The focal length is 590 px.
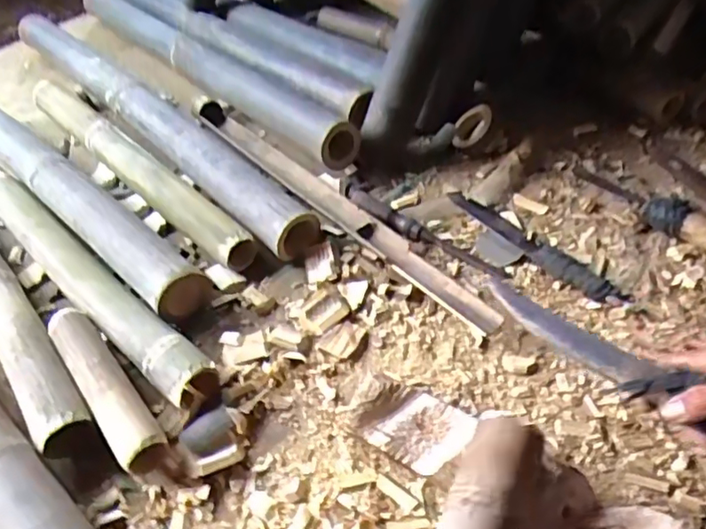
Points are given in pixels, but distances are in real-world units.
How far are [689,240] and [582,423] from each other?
261mm

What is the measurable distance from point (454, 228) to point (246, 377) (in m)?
0.324

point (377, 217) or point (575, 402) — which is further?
point (377, 217)

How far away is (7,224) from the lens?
0.869m

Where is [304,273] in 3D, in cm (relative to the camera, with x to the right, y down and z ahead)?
(-6.3, 1.2, 76.5)

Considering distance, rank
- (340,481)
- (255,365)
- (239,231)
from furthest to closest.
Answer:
(239,231) > (255,365) > (340,481)

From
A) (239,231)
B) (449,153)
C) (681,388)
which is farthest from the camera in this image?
(449,153)

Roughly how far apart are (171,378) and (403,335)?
0.264 metres

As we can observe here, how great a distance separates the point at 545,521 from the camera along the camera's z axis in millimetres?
507

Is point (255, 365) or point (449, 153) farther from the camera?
point (449, 153)

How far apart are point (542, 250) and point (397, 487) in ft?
1.080

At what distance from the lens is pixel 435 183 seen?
0.831 meters

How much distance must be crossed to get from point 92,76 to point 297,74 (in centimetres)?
43.3

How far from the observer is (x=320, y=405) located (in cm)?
64.5

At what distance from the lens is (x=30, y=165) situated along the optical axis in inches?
36.76

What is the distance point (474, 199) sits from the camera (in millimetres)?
802

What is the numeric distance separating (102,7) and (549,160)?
48.89 inches

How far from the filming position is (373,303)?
0.718m

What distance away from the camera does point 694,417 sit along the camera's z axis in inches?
18.19

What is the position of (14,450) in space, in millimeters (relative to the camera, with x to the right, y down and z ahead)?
(-337, 185, 579)

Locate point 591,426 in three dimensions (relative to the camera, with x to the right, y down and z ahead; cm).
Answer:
(23.2, 15.8, 58.6)

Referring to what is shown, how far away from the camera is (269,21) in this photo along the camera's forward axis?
1.143 metres

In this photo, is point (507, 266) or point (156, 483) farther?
point (507, 266)
